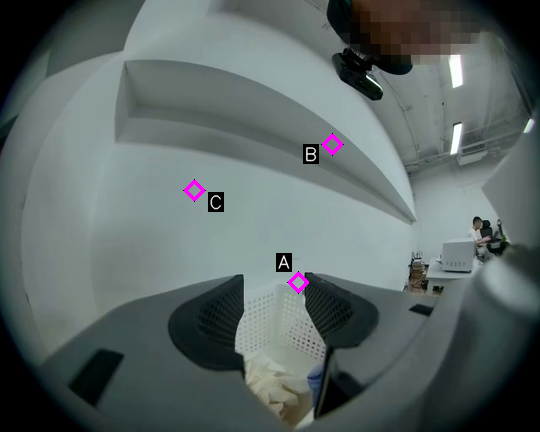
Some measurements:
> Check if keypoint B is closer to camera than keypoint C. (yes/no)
No.
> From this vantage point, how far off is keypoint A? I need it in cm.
Roughly 39.1 cm.
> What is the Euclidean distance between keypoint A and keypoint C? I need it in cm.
Roughly 41.7 cm.
